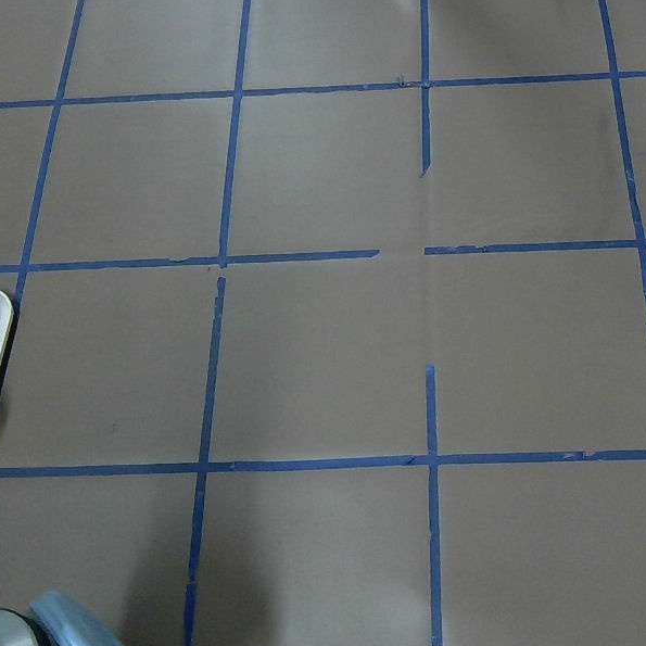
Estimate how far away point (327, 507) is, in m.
0.77
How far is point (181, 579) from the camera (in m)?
0.75
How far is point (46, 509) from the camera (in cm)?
78.4
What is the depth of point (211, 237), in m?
0.91
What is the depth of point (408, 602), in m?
0.73
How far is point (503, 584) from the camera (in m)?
0.73
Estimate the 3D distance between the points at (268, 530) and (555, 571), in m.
0.29
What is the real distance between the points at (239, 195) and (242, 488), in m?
0.35
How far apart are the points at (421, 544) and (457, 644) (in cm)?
9.4
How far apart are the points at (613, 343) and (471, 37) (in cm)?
44.9
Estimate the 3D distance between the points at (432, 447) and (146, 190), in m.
0.48
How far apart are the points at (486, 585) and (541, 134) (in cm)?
52.3
